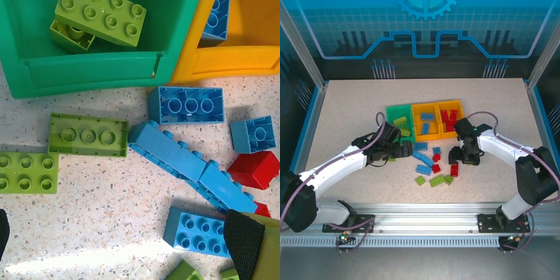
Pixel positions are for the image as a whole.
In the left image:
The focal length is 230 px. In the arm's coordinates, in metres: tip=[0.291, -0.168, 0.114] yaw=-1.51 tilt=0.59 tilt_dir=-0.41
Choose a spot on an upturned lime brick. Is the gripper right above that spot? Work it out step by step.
Upturned lime brick: at (88, 135)
Going straight down, the gripper lands at: (82, 185)
Offset right in the image ≈ 0.005 m
Offset up in the image ≈ 0.043 m
Image right, in the arm's axes = (cos(yaw), sin(yaw)) = (cos(-1.51), sin(-1.51)) = (0.061, -0.998)
Image up, in the arm's axes = (-sin(yaw), cos(yaw)) = (0.998, 0.061)
Move = offset right × image right + offset up × image up = 0.005 × (0.061, -0.998) + 0.043 × (0.998, 0.061) = (0.043, -0.002) m
Target = tip + move = (0.291, -0.168) + (0.043, -0.002) = (0.334, -0.170) m
Distance to move = √(0.043² + (-0.002)²) = 0.043 m
Lined up (within 0.02 m)? 0.043 ≥ 0.02, so no
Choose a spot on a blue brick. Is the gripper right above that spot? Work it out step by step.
Blue brick: at (197, 232)
Going straight down, the gripper lands at: (82, 185)
Offset right in the image ≈ 0.100 m
Offset up in the image ≈ -0.042 m
Image right, in the arm's axes = (cos(yaw), sin(yaw)) = (cos(-1.51), sin(-1.51)) = (0.061, -0.998)
Image up, in the arm's axes = (-sin(yaw), cos(yaw)) = (0.998, 0.061)
Move = offset right × image right + offset up × image up = 0.100 × (0.061, -0.998) + (-0.042) × (0.998, 0.061) = (-0.036, -0.102) m
Target = tip + move = (0.291, -0.168) + (-0.036, -0.102) = (0.255, -0.270) m
Distance to move = √((-0.036)² + (-0.102)²) = 0.108 m
Lined up (within 0.02 m)? 0.108 ≥ 0.02, so no
